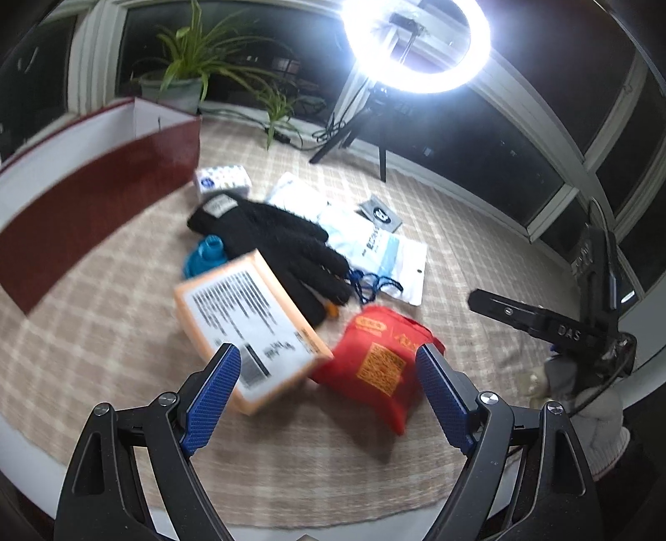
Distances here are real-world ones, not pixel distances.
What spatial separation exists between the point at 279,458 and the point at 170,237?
25.6 centimetres

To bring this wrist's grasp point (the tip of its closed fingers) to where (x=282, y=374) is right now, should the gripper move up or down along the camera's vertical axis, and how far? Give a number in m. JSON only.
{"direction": "down", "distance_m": 0.034}

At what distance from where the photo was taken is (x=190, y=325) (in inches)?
6.40

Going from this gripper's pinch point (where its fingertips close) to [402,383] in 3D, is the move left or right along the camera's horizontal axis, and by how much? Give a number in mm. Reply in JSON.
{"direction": "right", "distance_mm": 65}

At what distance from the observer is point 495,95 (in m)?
0.417

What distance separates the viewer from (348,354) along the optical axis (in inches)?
8.26

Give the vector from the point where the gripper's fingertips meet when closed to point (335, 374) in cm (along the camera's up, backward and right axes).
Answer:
(-4.5, -6.9, 0.6)

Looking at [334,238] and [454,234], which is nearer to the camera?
[334,238]

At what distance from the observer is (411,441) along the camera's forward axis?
21.2cm

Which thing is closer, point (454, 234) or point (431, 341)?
point (431, 341)

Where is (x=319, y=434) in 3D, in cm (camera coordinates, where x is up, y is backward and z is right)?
(-13.6, -19.2, -0.7)

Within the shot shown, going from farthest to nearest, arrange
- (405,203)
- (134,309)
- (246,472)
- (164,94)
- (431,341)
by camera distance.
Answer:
(405,203) → (164,94) → (431,341) → (134,309) → (246,472)

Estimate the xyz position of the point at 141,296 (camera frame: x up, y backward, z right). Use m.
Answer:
(-0.019, -0.201, -0.182)

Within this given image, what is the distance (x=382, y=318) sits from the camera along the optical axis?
9.88 inches

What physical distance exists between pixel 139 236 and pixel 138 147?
0.103m

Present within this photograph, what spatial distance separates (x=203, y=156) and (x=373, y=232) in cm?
31.6

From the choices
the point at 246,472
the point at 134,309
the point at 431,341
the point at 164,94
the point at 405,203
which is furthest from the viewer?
the point at 405,203

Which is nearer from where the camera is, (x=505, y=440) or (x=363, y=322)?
(x=505, y=440)

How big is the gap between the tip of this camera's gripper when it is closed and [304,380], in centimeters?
10.7

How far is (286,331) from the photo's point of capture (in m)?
0.187

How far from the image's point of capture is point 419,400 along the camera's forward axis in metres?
0.245

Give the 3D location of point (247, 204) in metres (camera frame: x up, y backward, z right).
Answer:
(0.088, -0.293, -0.098)

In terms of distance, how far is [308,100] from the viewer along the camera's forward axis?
20.07 inches

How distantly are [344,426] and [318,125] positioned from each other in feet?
2.073

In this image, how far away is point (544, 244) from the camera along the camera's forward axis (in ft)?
2.868

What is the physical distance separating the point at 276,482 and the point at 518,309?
223mm

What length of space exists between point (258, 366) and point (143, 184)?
25.0 cm
